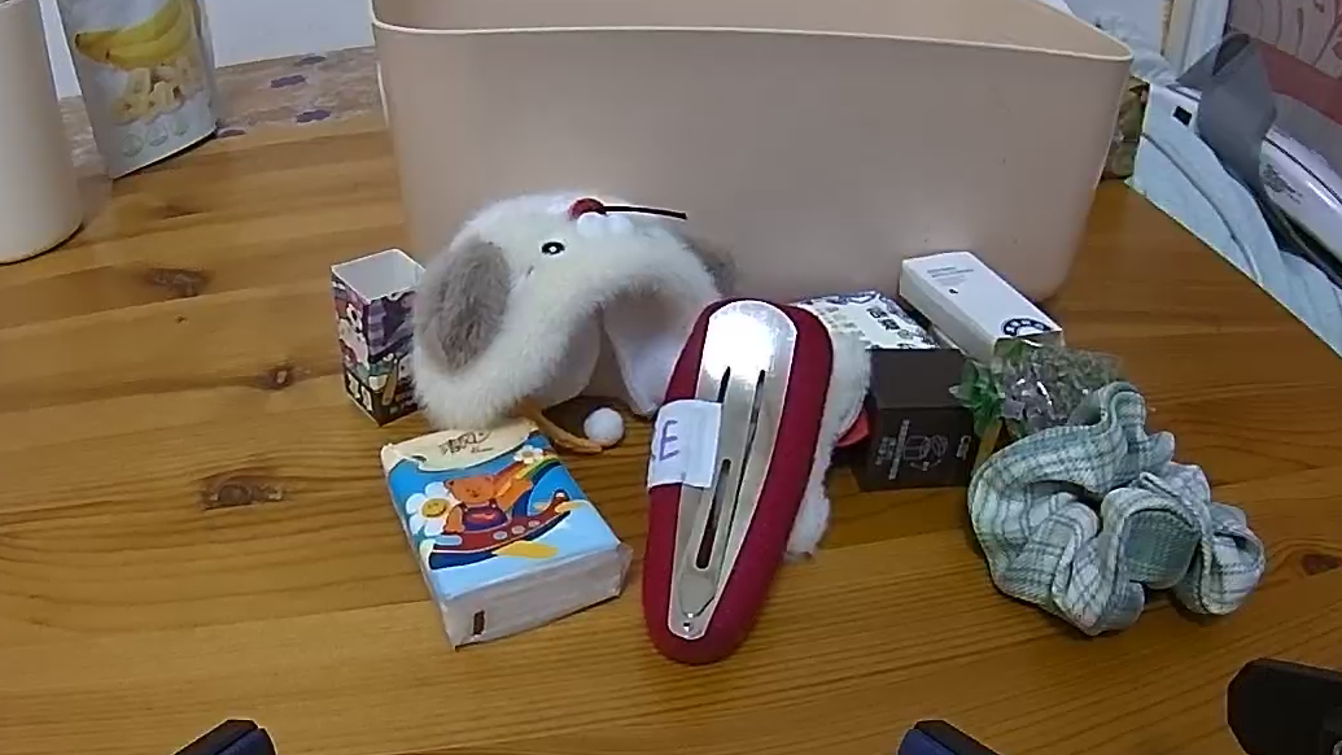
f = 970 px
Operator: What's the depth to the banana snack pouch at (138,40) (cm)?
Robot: 48.2 cm
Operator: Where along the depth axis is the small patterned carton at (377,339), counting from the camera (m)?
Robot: 0.291 m
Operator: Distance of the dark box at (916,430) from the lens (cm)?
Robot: 27.4 cm
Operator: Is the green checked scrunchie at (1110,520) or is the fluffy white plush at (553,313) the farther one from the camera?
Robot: the fluffy white plush
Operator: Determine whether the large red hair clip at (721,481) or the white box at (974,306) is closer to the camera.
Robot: the large red hair clip
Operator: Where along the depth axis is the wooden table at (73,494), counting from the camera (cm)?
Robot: 28.8 cm
